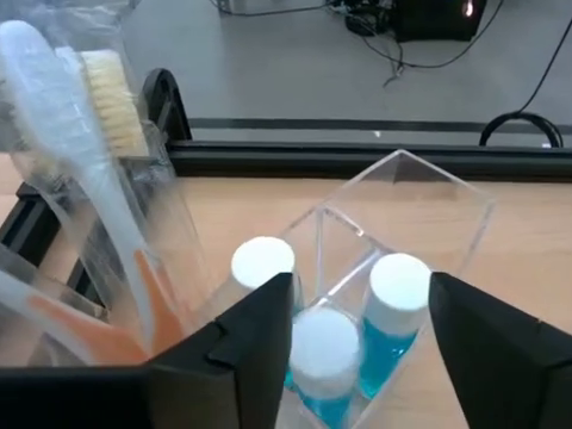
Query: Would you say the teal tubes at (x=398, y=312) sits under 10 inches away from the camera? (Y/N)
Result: Y
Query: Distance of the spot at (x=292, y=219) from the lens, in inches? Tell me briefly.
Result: The depth of the spot at (x=292, y=219) is 11 inches.
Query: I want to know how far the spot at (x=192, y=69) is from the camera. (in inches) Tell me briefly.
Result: The spot at (x=192, y=69) has a depth from the camera of 79 inches.
